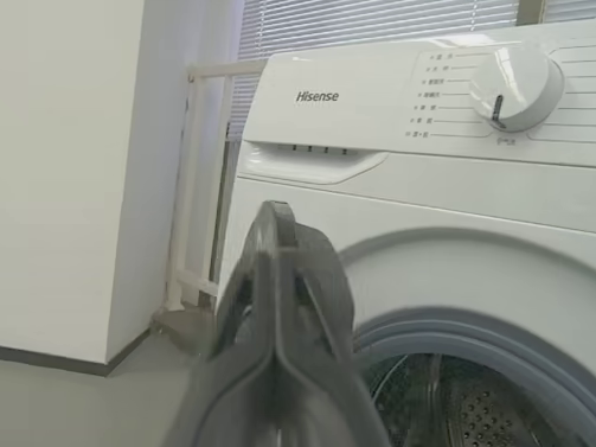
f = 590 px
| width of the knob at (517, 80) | 4.7 centimetres |
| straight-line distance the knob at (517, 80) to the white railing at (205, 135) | 151.4 centimetres |
